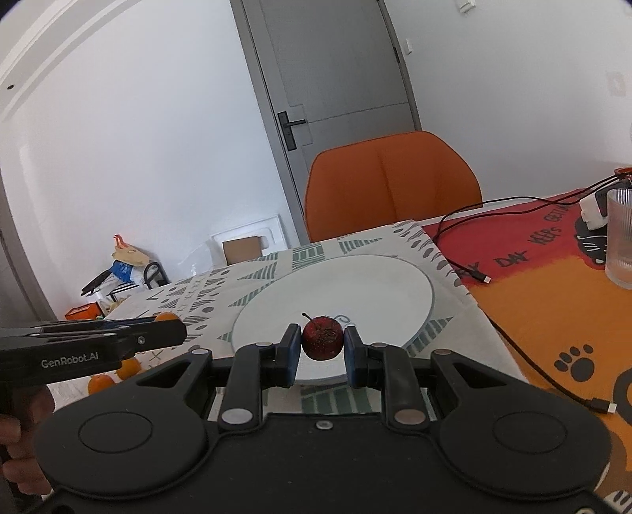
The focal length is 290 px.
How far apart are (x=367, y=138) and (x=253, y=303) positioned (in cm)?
148.5

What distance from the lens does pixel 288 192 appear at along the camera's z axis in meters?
1.677

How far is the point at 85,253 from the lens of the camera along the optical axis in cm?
176.3

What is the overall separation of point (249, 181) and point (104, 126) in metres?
1.173

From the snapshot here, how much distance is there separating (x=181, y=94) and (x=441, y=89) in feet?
4.768

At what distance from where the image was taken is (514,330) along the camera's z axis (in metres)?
0.230

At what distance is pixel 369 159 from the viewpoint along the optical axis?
77.3 cm

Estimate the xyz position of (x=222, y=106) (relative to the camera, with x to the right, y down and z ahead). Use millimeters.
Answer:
(-594, -900, 1475)

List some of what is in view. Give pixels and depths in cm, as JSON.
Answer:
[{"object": "small dark red fruit", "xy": [322, 337], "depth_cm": 12.5}]

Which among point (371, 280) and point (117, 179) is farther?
point (117, 179)

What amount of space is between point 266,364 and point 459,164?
0.763 metres

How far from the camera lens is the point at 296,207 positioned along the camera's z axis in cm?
171.5

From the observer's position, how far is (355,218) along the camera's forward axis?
754mm

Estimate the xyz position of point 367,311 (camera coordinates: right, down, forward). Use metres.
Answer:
(0.045, 0.053, 0.311)

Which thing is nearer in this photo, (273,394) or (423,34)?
(273,394)

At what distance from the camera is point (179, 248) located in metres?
1.795

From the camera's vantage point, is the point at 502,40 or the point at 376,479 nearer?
the point at 376,479

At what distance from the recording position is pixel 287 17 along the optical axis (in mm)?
1265
